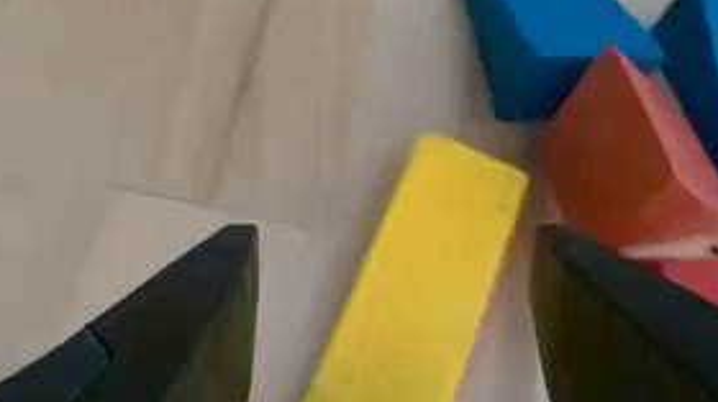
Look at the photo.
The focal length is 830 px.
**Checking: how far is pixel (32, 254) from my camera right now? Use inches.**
About 6.4 in

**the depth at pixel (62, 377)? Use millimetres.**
About 67 mm

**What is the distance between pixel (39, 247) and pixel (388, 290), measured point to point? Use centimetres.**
About 6.9 cm

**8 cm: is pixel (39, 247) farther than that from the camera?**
Yes

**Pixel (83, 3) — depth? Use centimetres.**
About 19.0 cm

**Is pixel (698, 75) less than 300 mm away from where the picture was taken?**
Yes

